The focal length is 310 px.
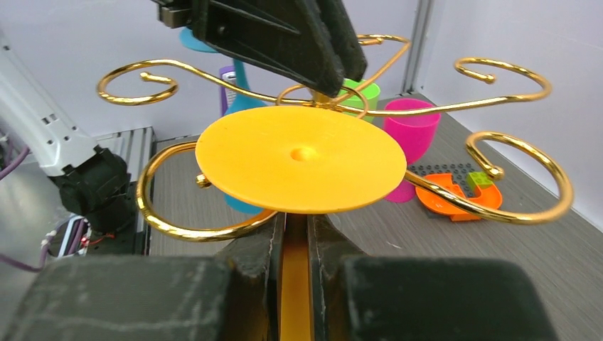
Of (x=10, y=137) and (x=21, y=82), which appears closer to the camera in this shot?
(x=21, y=82)

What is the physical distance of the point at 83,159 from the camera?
423mm

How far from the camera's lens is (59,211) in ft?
1.85

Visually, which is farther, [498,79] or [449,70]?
[449,70]

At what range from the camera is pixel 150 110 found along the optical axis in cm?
74.4

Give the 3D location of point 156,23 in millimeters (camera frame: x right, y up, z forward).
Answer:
(-306, 309, 633)

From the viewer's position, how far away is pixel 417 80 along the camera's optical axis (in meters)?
0.89

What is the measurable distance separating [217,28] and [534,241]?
21.88 inches

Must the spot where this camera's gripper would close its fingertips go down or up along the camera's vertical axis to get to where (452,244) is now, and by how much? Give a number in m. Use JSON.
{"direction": "down", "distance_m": 0.098}

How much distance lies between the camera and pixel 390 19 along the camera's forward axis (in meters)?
0.78

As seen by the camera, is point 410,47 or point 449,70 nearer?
point 449,70

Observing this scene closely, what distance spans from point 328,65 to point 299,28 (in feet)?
0.08

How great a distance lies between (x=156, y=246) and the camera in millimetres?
498

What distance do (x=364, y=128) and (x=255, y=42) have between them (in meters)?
0.08

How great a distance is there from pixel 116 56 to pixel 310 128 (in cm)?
69.4

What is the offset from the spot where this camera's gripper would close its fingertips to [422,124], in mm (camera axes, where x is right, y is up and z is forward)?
(195, 93, 347)

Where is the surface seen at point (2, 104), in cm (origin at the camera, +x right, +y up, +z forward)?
(-35.5, 7.9, 36.0)

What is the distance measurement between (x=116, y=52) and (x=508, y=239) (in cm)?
82.5

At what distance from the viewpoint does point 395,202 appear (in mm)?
556

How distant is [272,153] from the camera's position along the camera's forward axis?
0.11m

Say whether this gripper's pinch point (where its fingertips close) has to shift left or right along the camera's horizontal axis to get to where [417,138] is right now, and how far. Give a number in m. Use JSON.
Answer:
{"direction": "right", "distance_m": 0.175}

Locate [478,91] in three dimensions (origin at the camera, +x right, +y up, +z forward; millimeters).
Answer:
(400, 182, 696)

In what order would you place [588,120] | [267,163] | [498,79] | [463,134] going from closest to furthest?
[267,163], [588,120], [498,79], [463,134]

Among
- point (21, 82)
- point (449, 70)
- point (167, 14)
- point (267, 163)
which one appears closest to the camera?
point (267, 163)

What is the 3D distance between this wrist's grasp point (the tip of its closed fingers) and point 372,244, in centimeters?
37.3

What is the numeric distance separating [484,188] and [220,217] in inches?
18.53

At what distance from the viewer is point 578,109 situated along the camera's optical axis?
1.677 ft
